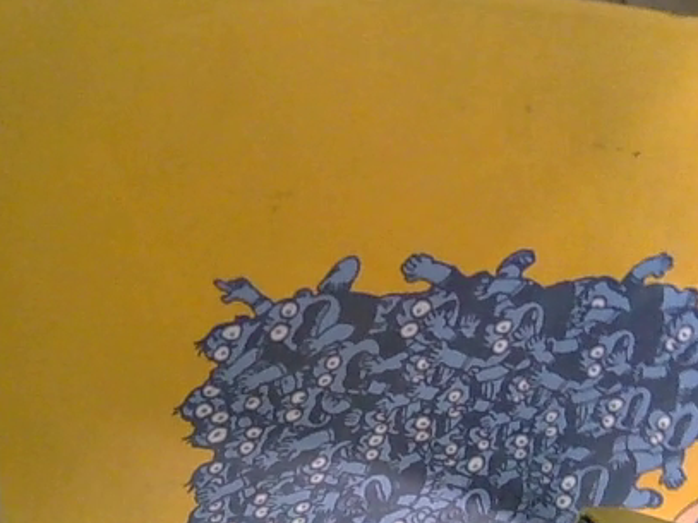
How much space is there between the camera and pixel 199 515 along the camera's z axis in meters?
0.07

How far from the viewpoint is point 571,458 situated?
0.09 metres

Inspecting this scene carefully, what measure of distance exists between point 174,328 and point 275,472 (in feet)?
0.07

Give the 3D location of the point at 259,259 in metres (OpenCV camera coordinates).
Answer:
(-0.009, 0.000, 0.065)

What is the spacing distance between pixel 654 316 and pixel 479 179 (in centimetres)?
3.1

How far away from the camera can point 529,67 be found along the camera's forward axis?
6.7cm

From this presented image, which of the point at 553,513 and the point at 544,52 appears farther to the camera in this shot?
the point at 553,513

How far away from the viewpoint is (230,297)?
0.07m

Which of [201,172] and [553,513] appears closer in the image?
[201,172]

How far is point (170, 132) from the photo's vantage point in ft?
0.19

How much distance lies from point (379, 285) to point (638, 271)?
0.106 feet

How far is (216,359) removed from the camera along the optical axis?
0.221 ft

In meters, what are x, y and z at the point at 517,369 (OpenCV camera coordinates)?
(0.020, 0.013, 0.080)

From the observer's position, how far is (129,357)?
0.06 metres

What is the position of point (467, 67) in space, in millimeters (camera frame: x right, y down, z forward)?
(11, -18, 65)

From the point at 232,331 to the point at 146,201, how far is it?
0.051 ft

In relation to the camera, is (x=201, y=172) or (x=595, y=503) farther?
(x=595, y=503)

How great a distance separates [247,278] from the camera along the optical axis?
0.215 ft

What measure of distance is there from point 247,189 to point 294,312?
0.045 feet

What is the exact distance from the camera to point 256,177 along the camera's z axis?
0.205 ft

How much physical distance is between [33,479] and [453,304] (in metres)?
0.05
